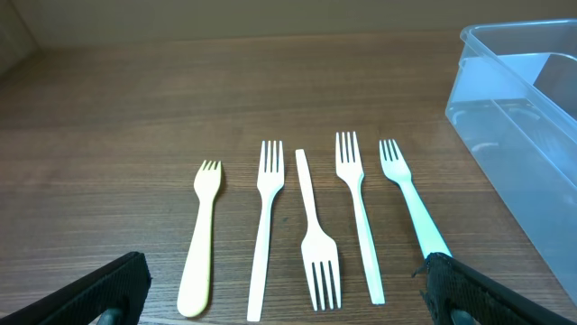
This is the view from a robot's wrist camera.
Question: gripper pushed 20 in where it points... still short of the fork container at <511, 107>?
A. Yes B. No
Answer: B.

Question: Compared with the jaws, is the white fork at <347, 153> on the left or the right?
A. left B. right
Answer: B.

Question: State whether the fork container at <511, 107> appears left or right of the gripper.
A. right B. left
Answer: A.

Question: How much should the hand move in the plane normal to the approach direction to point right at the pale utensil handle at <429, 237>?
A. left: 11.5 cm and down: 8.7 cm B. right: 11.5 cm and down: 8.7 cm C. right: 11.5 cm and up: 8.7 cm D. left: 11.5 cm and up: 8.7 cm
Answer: B.

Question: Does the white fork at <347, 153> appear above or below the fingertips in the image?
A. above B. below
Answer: A.

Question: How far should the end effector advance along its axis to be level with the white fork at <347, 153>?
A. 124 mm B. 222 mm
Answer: B.

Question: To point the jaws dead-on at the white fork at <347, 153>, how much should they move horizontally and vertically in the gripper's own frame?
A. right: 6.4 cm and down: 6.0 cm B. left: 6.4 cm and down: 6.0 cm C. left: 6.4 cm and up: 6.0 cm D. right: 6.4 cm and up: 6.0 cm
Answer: A.

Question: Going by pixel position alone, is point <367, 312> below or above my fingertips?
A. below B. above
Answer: A.

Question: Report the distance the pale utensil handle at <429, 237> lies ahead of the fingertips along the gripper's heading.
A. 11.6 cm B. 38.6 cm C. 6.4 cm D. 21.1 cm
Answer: A.

